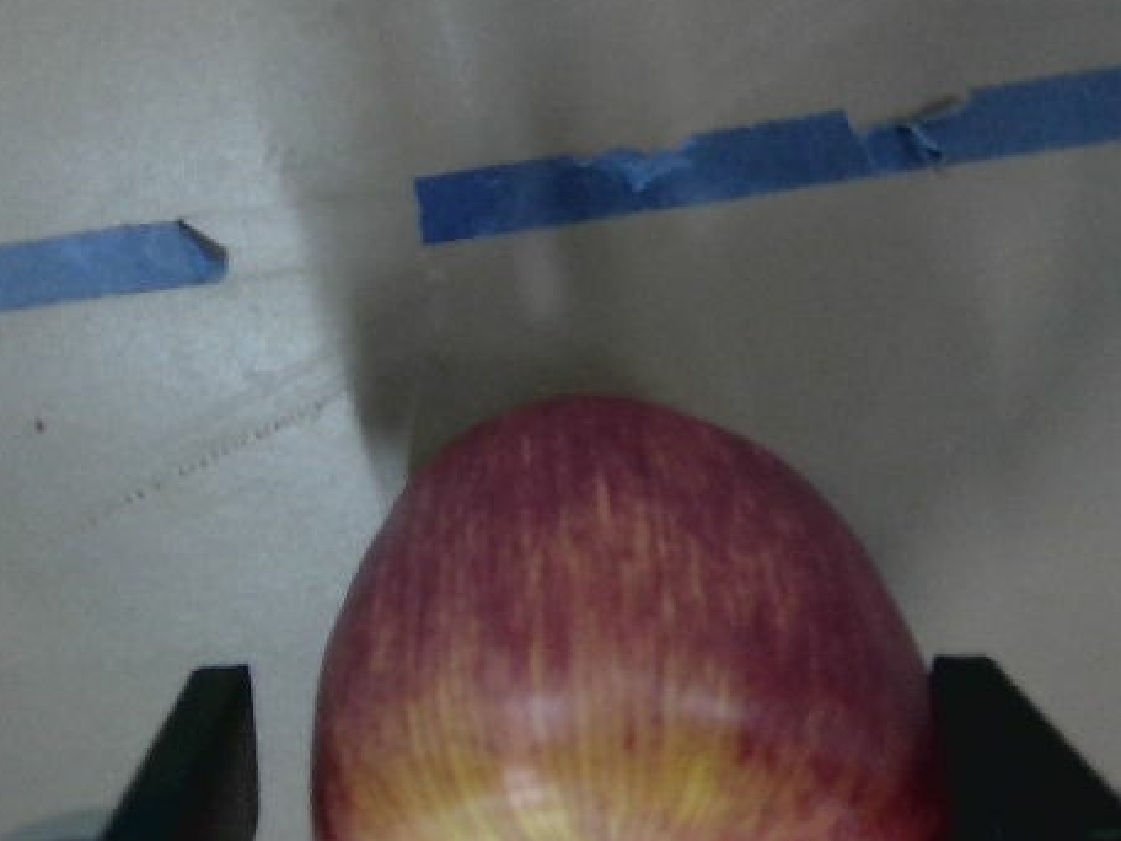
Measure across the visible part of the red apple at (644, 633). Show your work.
Real span ≈ 7.3 cm
Edge pixels: (335, 633), (908, 633)
Span in pixels = 908 − 335 = 573 px
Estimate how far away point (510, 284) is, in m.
0.163
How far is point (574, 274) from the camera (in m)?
0.162
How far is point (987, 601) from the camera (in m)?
0.177
